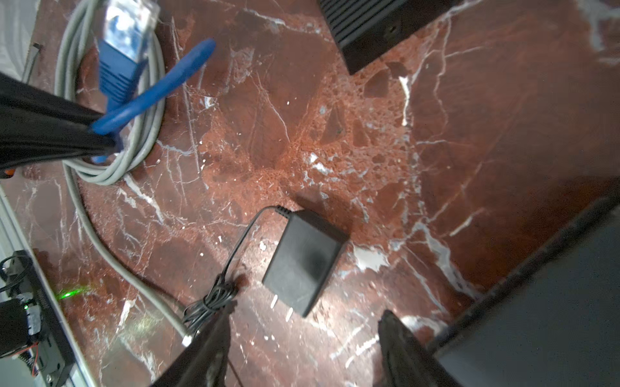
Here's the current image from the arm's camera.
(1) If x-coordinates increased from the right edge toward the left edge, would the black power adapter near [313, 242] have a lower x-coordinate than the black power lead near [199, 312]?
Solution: Yes.
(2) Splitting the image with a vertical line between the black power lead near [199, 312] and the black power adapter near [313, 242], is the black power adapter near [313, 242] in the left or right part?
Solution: Right.
